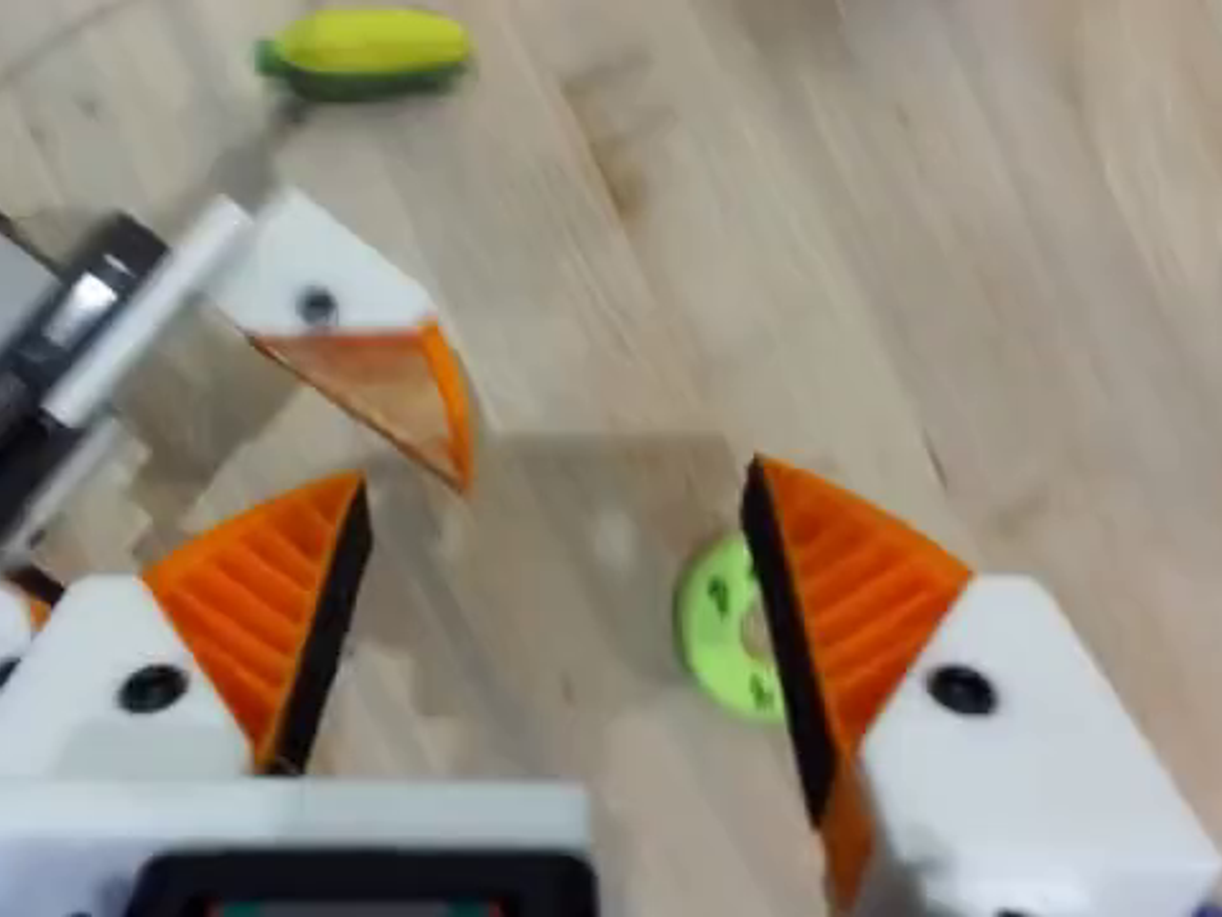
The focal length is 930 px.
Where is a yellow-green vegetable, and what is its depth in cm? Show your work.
Position in the image: (370, 49)
Edge pixels: (255, 56), (469, 56)
Span in pixels = 469 - 255 = 214 px
Physical span ≈ 9.2 cm
Depth = focal length · physical span / span in pixels = 930 · 9.2 / 214 = 40.0 cm
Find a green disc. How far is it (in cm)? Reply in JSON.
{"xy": [724, 625], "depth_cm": 43.0}
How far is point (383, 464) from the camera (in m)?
0.436
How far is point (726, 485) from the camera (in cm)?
44.9
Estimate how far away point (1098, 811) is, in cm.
9.5
